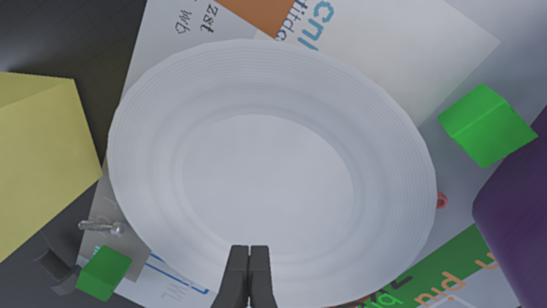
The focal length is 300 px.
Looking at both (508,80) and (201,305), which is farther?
(201,305)

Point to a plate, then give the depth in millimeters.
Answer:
(273, 169), 200 millimeters

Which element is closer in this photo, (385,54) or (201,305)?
(385,54)

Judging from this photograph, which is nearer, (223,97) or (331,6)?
(331,6)

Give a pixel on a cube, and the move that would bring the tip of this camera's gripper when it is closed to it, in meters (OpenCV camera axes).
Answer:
(103,273), offset (-0.139, 0.051, 0.117)

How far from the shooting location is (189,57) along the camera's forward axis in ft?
0.508

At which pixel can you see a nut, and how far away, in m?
(442, 202), 0.190 m

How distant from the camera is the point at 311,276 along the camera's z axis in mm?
236

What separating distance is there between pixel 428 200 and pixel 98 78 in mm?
219

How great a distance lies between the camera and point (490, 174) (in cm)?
17.8

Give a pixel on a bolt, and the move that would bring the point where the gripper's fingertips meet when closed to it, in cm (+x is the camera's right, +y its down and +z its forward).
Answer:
(110, 228), offset (-12.8, 0.9, 10.8)

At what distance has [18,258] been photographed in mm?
330

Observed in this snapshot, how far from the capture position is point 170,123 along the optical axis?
0.188 meters

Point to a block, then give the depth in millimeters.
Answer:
[485, 126], 138 millimeters

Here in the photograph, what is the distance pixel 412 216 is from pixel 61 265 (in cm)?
32.3

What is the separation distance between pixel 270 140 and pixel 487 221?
0.441 feet

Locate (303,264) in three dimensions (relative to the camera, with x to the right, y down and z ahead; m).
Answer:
(0.024, 0.087, 0.236)

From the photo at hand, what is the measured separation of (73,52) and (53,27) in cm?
1.7

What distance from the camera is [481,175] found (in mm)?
179

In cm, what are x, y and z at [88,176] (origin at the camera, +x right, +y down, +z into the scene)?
(-13.7, 1.7, 22.1)

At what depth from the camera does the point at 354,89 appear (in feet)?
0.490

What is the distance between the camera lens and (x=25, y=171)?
17.2cm
